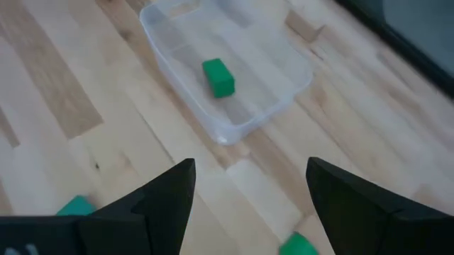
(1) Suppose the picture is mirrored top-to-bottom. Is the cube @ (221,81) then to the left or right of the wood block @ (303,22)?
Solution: Left
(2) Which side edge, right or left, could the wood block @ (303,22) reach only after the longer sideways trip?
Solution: Left
